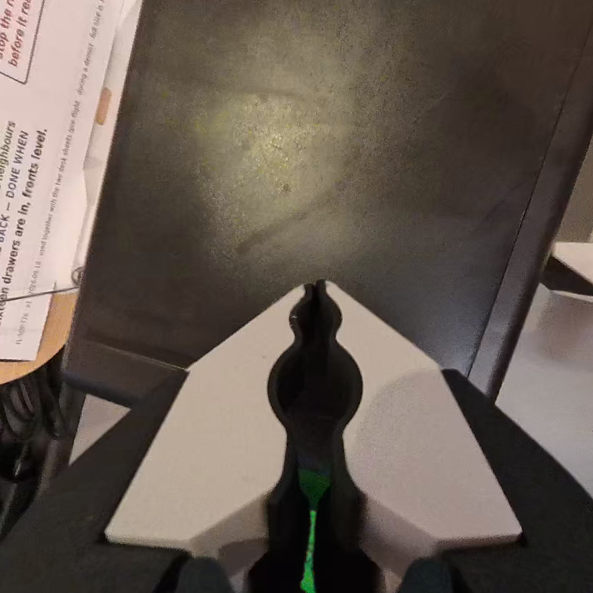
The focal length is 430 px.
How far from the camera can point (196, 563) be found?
0.06 metres

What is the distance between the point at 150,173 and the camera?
0.16 meters

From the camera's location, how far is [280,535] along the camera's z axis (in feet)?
0.24

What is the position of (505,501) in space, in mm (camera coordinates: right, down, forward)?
(34, 33, 65)

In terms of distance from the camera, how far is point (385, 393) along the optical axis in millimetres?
89

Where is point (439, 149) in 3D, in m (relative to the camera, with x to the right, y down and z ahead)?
(0.048, -0.048, 0.147)

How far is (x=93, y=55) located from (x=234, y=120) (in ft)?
0.46

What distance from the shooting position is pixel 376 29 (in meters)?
0.15

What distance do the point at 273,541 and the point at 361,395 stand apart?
0.110ft

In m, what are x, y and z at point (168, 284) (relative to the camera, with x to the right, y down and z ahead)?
(-0.046, -0.004, 0.163)

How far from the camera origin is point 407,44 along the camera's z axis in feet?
0.49

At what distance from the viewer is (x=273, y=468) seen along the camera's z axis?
7.2 centimetres

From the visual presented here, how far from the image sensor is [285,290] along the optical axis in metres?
0.16

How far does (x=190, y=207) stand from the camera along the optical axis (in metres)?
0.16
